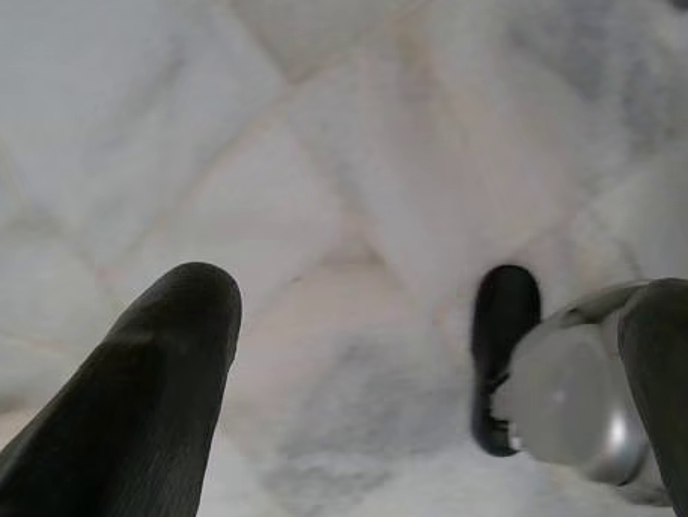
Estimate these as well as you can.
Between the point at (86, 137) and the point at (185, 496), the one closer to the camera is the point at (185, 496).
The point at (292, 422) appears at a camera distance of six hundred twenty-seven millimetres.
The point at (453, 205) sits six hundred fifteen millimetres from the camera.
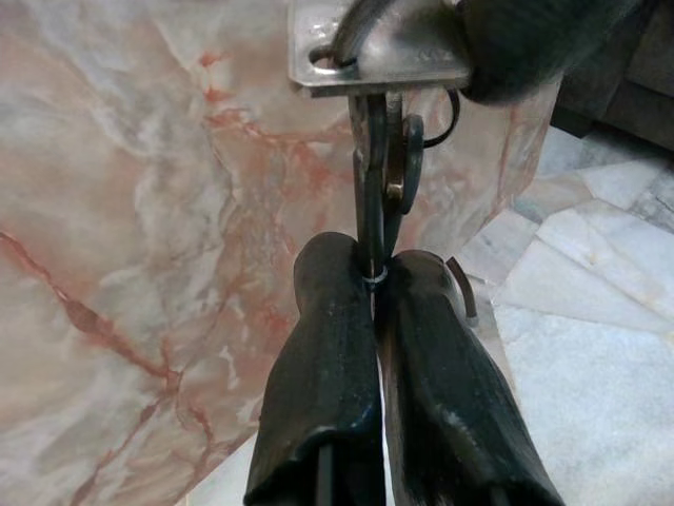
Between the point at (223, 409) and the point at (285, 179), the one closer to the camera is the point at (285, 179).
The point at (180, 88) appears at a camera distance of two hundred sixty-seven millimetres.
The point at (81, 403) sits three hundred forty millimetres from the camera.
